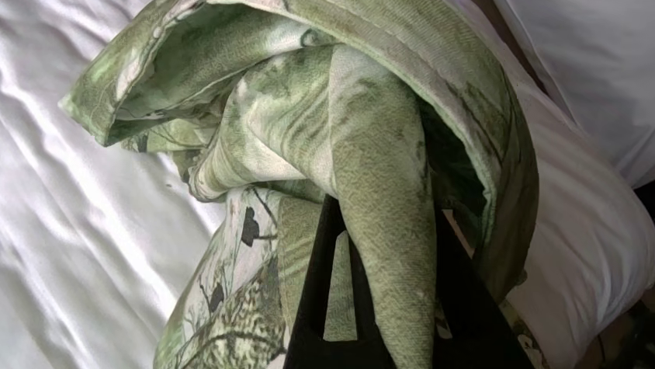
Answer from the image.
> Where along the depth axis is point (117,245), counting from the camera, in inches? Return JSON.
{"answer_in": 14.2}
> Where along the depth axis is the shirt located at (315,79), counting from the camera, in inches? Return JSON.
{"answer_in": 4.4}
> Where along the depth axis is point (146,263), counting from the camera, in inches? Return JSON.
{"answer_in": 14.2}
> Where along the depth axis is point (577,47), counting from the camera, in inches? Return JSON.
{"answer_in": 41.9}
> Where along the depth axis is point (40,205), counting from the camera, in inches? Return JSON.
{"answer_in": 14.1}
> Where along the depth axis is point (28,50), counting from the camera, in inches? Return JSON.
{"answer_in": 16.2}
